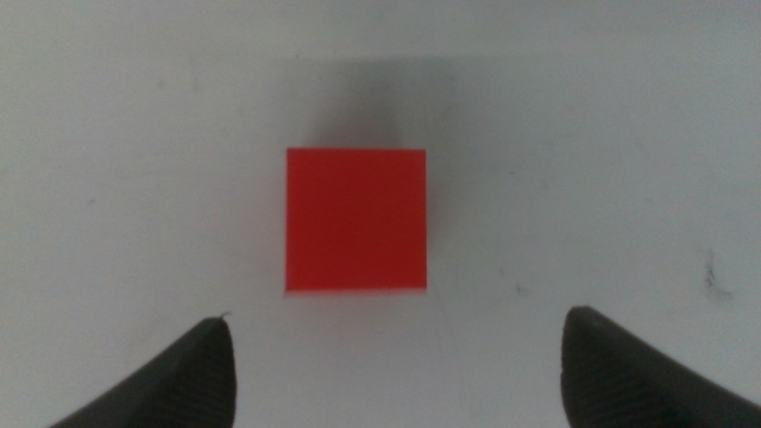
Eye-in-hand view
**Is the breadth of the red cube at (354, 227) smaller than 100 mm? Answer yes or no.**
Yes.

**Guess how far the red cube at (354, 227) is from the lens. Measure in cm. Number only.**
19.0

